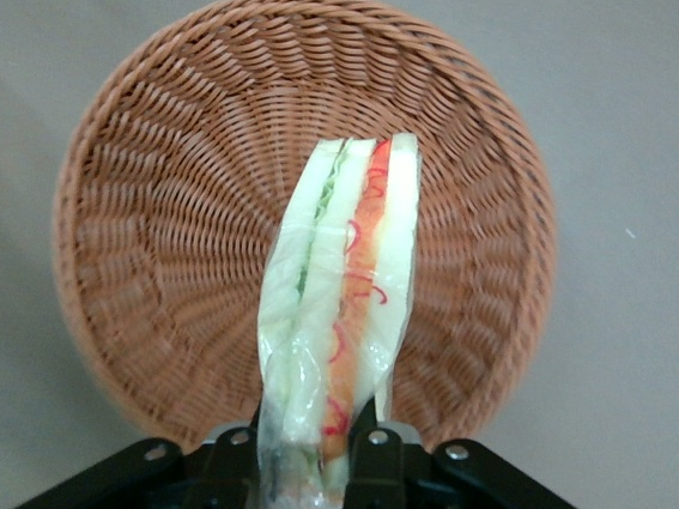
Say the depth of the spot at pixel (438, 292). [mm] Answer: I'd say 301 mm.
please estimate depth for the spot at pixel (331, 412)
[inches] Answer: Looks like 5.2 in.
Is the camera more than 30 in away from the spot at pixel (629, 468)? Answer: no
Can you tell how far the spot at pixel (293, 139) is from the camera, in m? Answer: Roughly 0.299 m.
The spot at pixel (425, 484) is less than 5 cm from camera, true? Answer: no
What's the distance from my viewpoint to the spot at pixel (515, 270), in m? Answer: The depth is 0.262 m.
